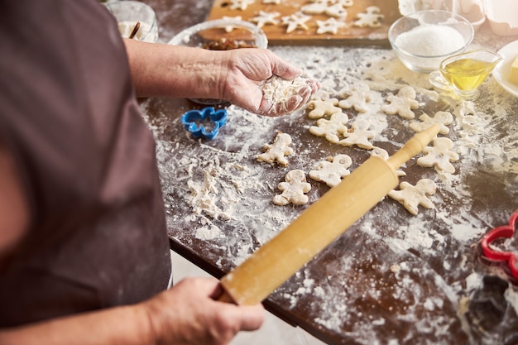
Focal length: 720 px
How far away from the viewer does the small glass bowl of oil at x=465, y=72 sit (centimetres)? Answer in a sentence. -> The camera is 107.5 cm from the small glass bowl of oil at x=465, y=72.
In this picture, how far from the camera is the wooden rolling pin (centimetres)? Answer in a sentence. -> That's 86.5 cm.
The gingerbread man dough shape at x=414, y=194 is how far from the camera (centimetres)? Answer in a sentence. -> It's about 98.3 cm away.
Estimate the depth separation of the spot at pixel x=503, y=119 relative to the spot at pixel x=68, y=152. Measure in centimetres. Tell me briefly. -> About 31.9 cm.
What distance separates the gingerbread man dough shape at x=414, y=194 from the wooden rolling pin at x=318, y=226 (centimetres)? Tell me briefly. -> Close to 18.8 cm.
